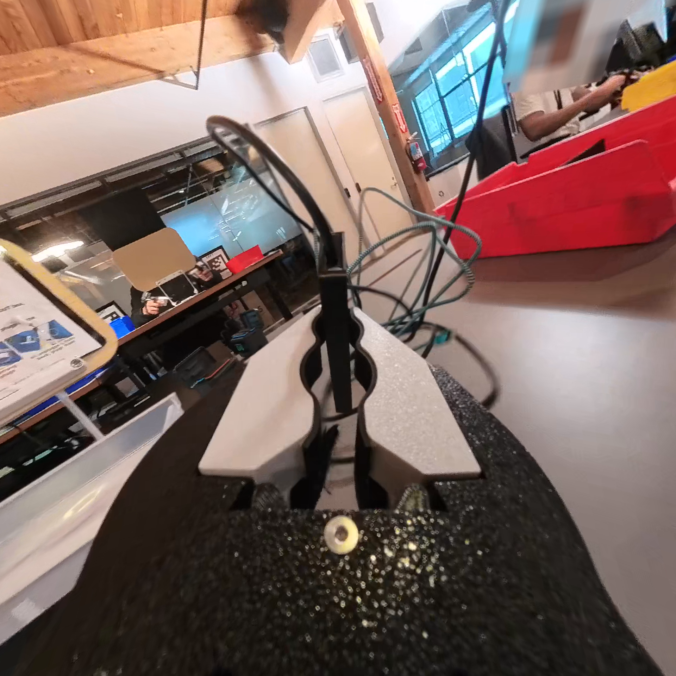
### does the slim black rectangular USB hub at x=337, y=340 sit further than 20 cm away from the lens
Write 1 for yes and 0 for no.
0

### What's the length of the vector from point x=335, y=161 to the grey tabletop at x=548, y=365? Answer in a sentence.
Point x=335, y=161 and the grey tabletop at x=548, y=365 sit about 496.6 cm from each other.

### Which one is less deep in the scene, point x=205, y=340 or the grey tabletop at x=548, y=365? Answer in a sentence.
In the depth comparison of point x=205, y=340 and the grey tabletop at x=548, y=365, the closer one is the grey tabletop at x=548, y=365.

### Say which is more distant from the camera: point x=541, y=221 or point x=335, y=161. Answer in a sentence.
Between point x=335, y=161 and point x=541, y=221, the one that lies farther from the camera is point x=335, y=161.

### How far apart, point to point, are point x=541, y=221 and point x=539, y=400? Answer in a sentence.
Point x=539, y=400 lies at a distance from point x=541, y=221 of about 27.7 cm.

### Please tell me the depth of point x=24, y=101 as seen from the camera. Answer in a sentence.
Point x=24, y=101 appears at a camera distance of 266.0 cm.

